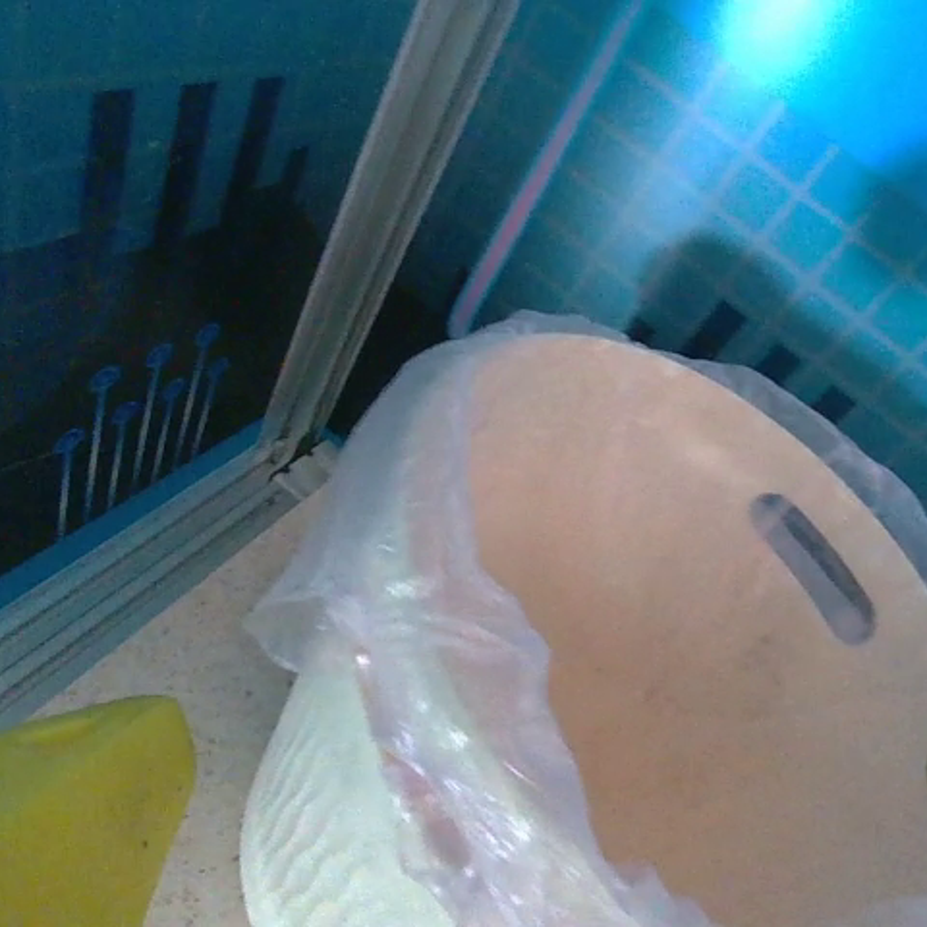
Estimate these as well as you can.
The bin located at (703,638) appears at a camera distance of 17.0 inches.
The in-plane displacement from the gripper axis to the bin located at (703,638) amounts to 3.3 inches right and 8.4 inches down.
